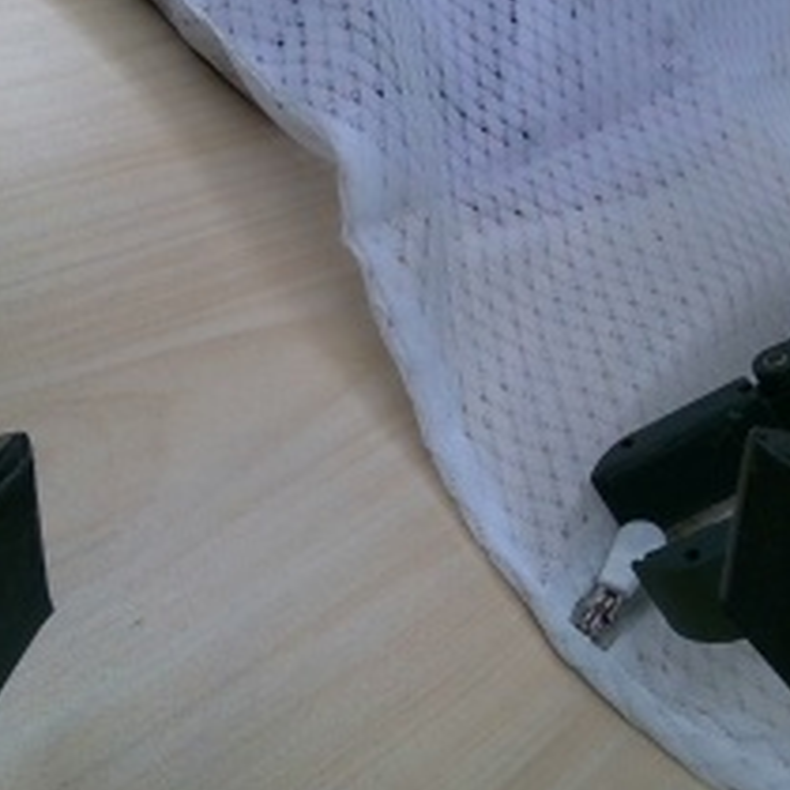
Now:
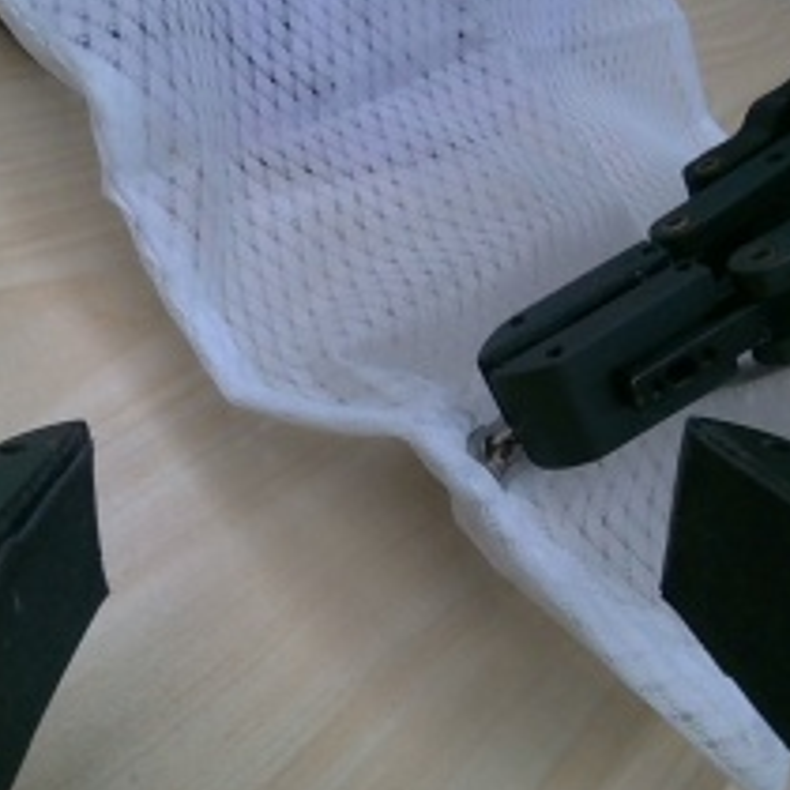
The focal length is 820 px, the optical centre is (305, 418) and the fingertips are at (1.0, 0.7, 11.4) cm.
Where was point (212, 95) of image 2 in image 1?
[430, 150]
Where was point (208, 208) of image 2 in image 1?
[433, 255]
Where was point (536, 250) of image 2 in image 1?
[749, 291]
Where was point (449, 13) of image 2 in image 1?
[657, 48]
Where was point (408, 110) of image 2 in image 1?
[618, 147]
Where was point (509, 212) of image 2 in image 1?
[722, 249]
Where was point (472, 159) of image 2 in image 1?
[683, 193]
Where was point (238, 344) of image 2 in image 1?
[449, 385]
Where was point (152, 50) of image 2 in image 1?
[388, 113]
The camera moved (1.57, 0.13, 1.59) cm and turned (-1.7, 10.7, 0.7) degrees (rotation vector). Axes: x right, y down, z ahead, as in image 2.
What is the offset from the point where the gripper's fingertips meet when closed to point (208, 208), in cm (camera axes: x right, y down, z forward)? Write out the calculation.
In image 1: (433, 255)
Lens distortion: small
Without the rotation = (433, 255) rotated by (1.7, -10.7, -0.7) degrees = (277, 231)
Parallax in x = 277 − 208 = 69 px
Pixels from centre = 277 − 305 = -28 px
Depth = (focal length × move right − pixels from centre × move ahead) ÷ parallax = (820 × 1.57 − (-28) × 1.59) ÷ 69 = (1287.4 − (-44.52)) ÷ 69 = 1331.92 ÷ 69 = 19.3 cm
Right of the camera = (x − centre x) × depth ÷ focal length = (208 − 305) × 19.3 ÷ 820 = -2.3 cm
Down from the camera = (y − centre y) × depth ÷ focal length = (208 − 418) × 19.3 ÷ 820 = -4.9 cm
From the fingertips = (right, down, depth) − fingertips = (-2.3, -4.9, 19.3) − (1.0, 0.7, 11.4) = (-3.3, -5.6, 7.9) cm
Between the fingers? no
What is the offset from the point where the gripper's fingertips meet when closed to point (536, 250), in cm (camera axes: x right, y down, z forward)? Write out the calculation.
In image 1: (749, 291)
Lens distortion: small, but the parallax is too slight for a reliable depth
Depth by eye ≈ 24.1 cm
Right of the camera = (x − centre x) × depth ÷ focal length = (536 − 305) × 24.1 ÷ 820 = 6.8 cm
Down from the camera = (y − centre y) × depth ÷ focal length = (250 − 418) × 24.1 ÷ 820 = -4.9 cm
From the fingertips = (right, down, depth) − fingertips = (6.8, -4.9, 24.1) − (1.0, 0.7, 11.4) = (5.8, -5.6, 12.7) cm
Between the fingers? no
